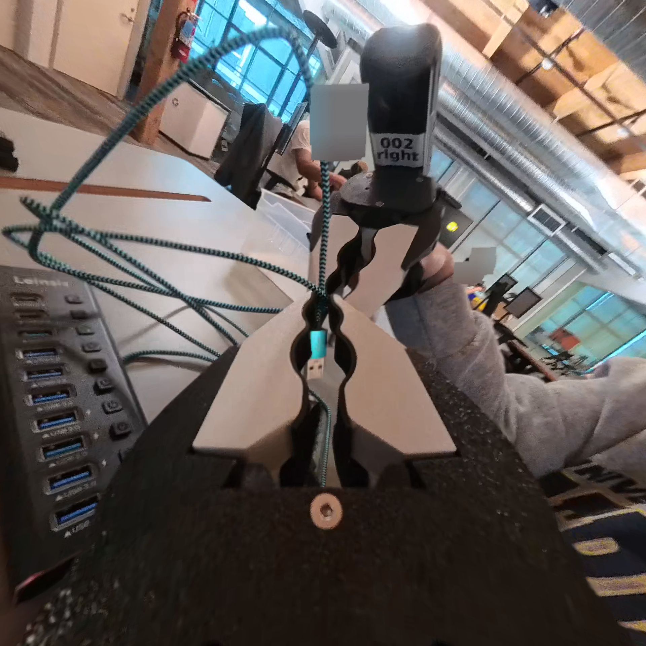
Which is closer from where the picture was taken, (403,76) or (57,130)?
(403,76)

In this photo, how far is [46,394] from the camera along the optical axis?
0.125 m

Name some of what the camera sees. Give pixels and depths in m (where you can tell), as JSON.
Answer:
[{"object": "teal-and-black braided USB cable", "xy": [105, 241]}, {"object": "black many-port USB hub", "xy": [59, 419], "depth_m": 0.120}]

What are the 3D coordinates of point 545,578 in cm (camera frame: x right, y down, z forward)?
(3.5, 4.0, 4.2)

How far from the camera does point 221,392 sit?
0.257ft

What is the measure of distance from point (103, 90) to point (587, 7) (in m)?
5.094

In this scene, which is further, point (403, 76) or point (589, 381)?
point (589, 381)

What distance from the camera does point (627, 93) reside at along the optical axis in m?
2.997

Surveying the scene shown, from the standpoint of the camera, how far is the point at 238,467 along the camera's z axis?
61 millimetres

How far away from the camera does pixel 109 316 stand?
203mm

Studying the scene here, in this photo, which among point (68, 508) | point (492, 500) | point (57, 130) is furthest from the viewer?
point (57, 130)

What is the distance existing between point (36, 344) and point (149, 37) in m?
5.797

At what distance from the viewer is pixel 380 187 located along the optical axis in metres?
0.209

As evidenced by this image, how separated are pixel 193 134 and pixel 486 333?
462.0cm

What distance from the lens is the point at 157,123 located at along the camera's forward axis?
292.1cm

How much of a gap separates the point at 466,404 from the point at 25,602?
16.4 cm

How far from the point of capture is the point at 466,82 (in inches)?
144.63

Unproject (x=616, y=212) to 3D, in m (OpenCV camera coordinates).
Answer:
(4.271, -1.605, 3.948)
